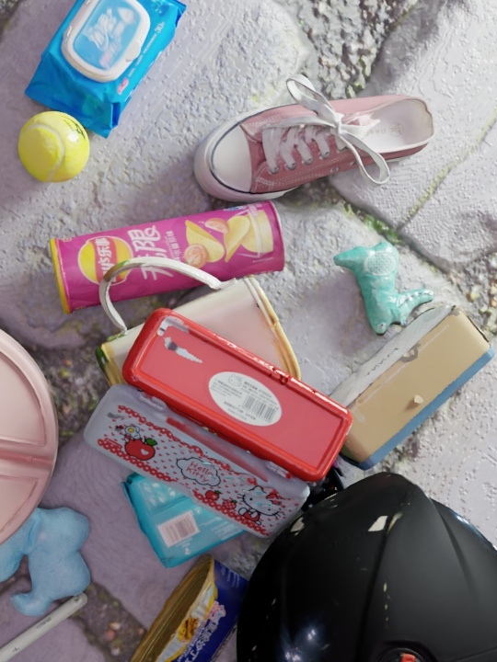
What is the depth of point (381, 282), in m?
0.82
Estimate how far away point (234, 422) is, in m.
0.70
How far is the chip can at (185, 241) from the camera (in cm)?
78.9
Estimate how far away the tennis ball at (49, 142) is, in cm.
78.5
